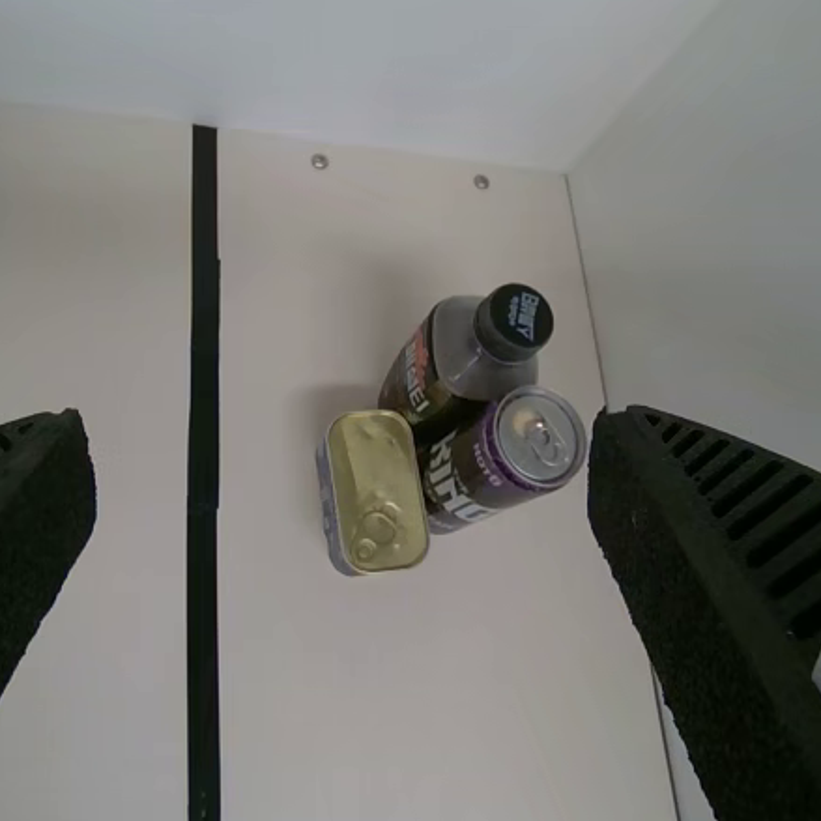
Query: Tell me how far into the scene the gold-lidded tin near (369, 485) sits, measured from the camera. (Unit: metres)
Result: 0.452 m.
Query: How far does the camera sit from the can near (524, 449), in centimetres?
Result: 37.7 cm.
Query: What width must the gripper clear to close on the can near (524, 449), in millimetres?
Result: 50 mm.
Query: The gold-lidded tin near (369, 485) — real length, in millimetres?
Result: 98 mm.
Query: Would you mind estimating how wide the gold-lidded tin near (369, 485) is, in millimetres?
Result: 61 mm.
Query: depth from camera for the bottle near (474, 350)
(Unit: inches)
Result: 15.9 in.
